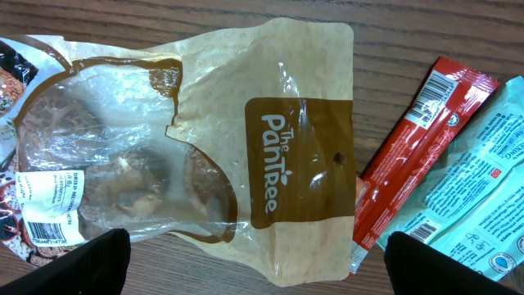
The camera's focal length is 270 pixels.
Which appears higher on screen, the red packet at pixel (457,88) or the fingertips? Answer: The red packet at pixel (457,88).
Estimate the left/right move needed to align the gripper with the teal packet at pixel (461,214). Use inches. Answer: right 4.8
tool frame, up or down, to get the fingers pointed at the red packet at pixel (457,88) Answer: up
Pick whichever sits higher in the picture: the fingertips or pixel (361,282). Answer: The fingertips.
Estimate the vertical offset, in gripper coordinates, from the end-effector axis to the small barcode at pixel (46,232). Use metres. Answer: down 0.040
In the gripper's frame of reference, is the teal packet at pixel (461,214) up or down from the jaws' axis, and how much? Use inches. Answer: down 1.3
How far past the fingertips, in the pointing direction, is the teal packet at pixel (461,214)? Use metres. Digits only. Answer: 0.057
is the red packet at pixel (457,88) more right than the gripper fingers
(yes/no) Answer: Yes.
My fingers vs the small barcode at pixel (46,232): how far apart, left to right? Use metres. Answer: left 0.126
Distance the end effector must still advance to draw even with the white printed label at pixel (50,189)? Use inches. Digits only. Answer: 2.2
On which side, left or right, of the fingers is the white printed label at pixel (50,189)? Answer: left
